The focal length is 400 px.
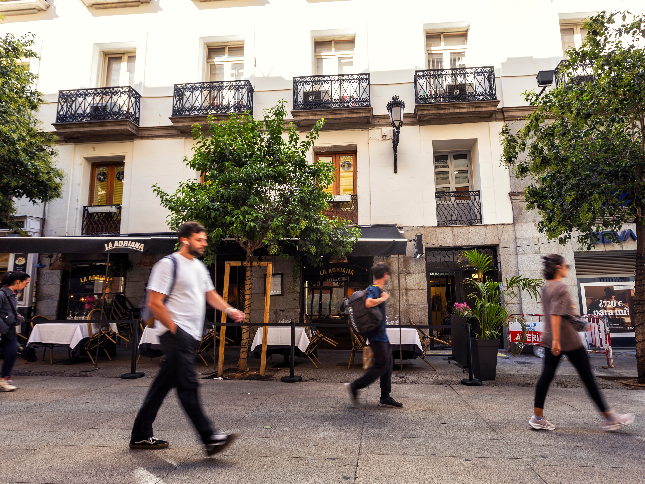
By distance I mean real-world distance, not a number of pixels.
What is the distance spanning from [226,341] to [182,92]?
300 inches

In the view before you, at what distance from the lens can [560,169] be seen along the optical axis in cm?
713

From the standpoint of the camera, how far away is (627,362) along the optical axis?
28.9 ft

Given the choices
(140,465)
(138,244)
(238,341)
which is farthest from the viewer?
(238,341)

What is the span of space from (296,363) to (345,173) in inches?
230

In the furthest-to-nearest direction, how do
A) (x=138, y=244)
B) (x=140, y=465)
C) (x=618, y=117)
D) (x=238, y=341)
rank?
(x=238, y=341), (x=138, y=244), (x=618, y=117), (x=140, y=465)

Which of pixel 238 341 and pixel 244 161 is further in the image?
pixel 238 341

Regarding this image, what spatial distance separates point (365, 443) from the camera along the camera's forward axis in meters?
3.58

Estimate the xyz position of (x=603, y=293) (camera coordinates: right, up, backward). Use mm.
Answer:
(7502, -1383, -10771)

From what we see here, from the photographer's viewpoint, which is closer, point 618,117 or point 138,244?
point 618,117

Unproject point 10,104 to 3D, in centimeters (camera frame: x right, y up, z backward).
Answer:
(-738, 326, -954)

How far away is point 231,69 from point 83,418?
11.5 m

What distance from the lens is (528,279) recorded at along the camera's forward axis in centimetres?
709

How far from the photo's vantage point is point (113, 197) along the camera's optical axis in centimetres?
1278

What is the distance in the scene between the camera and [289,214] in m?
7.75

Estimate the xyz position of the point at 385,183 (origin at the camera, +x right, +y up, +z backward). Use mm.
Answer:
(1791, 1658, -11484)

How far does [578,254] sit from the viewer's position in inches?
426

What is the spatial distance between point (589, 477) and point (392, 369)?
3.84 metres

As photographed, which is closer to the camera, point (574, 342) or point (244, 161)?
point (574, 342)

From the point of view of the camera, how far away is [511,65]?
1162 cm

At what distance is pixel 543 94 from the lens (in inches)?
472

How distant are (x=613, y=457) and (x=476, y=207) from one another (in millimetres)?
8780

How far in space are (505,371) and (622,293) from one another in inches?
216
